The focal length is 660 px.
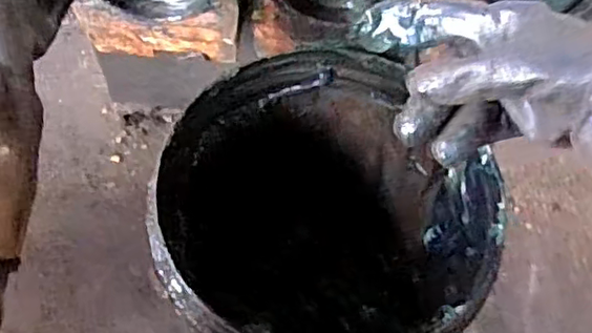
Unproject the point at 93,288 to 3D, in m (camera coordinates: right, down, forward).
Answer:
(-0.269, 0.162, 0.851)

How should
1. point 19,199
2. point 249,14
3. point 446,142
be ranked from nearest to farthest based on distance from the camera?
point 19,199 < point 446,142 < point 249,14

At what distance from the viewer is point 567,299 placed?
35.68 inches

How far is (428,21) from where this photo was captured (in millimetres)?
447

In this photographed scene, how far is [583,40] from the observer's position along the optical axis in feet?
1.318

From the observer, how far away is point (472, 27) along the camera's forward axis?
1.433 ft

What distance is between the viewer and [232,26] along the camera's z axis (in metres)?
0.598

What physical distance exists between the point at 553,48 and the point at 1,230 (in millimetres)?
322

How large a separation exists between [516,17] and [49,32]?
0.940 ft

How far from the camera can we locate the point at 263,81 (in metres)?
0.638

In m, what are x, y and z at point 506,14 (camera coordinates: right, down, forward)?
(0.130, -0.094, 0.426)

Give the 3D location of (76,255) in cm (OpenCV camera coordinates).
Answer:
(-30.1, 12.2, 87.4)

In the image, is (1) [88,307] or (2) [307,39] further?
(1) [88,307]

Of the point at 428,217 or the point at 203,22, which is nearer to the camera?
the point at 203,22

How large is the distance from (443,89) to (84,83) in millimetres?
756

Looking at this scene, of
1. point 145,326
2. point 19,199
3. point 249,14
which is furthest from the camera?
point 145,326

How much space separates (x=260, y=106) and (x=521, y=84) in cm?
31.9

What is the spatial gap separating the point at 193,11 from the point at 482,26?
0.262 meters

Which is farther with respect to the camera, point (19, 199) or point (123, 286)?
point (123, 286)

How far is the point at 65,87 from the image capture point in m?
1.013

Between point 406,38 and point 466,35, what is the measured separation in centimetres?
3.9

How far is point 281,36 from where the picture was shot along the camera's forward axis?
0.619 metres

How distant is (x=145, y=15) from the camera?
605 millimetres
